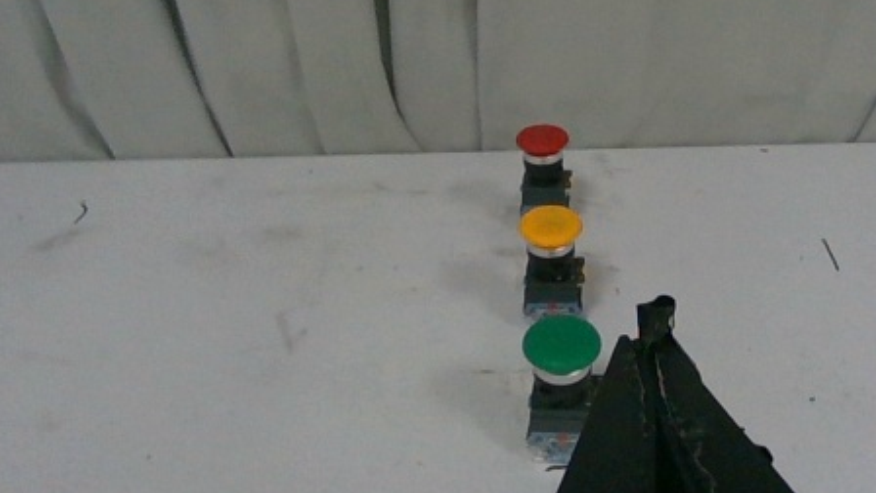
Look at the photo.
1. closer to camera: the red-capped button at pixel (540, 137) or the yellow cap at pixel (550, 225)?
the yellow cap
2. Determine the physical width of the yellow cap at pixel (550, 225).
0.036 m
